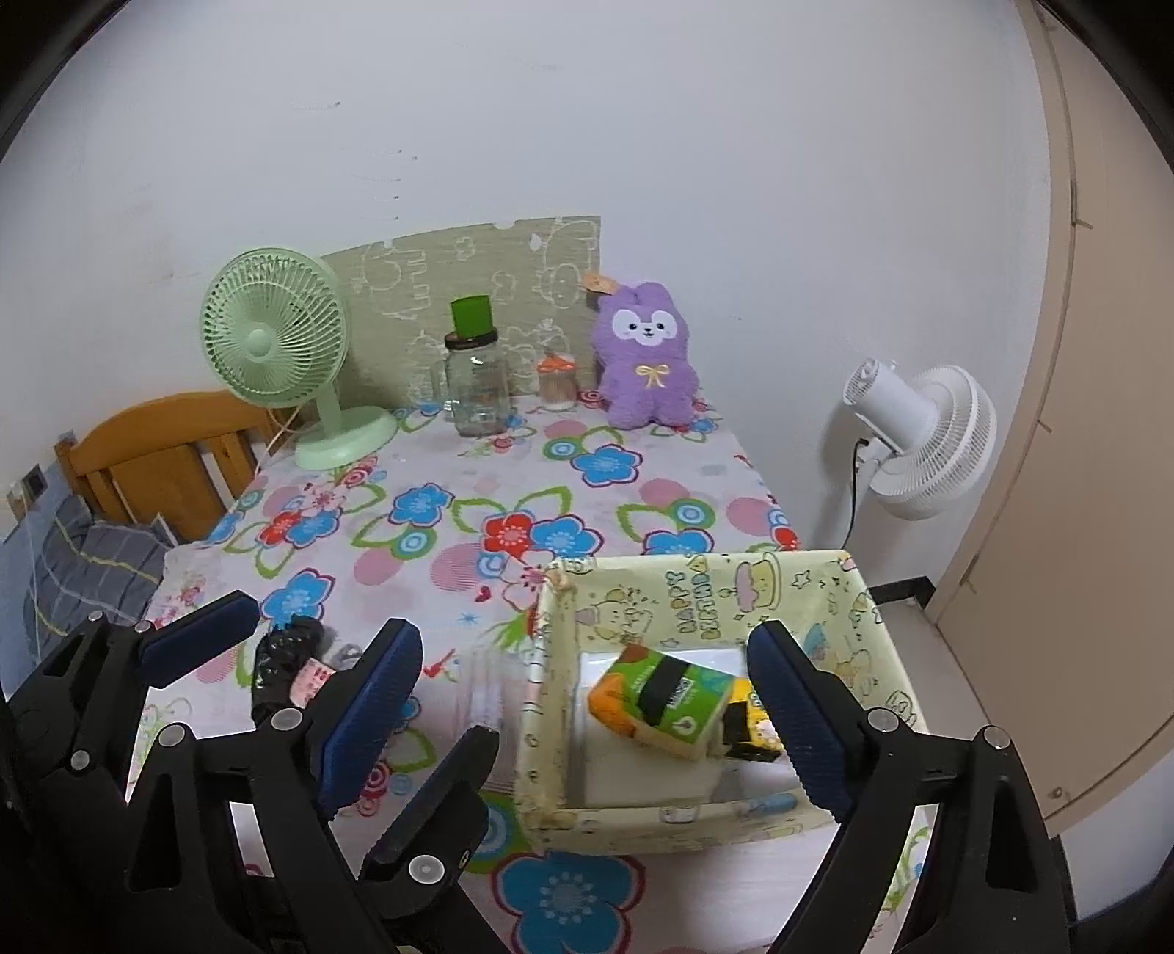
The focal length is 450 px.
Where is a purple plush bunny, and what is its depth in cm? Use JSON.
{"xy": [642, 332], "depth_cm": 57.6}
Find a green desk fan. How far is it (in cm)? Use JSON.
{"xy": [275, 332], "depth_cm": 40.5}
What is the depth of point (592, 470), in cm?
52.1
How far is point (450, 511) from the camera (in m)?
0.470
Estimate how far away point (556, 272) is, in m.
0.610
